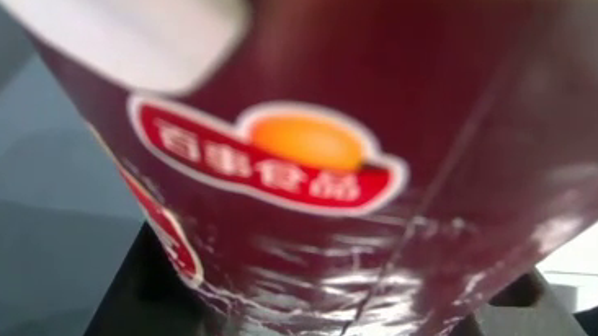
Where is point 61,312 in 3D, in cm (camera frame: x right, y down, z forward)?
(-10.4, 6.3, 22.7)

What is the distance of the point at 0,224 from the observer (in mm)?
240

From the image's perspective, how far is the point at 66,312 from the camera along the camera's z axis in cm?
22.7

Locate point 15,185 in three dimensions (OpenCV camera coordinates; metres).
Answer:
(-0.137, 0.008, 0.252)

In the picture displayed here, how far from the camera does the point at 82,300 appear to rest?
232 millimetres

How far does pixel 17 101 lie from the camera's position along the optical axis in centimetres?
27.4

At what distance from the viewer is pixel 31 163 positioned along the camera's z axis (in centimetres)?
26.0

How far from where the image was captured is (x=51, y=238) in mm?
243

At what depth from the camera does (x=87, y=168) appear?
0.876 ft

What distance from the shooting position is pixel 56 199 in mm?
254

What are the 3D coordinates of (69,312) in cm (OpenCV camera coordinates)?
(-10.0, 6.3, 22.8)

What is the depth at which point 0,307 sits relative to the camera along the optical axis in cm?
22.1
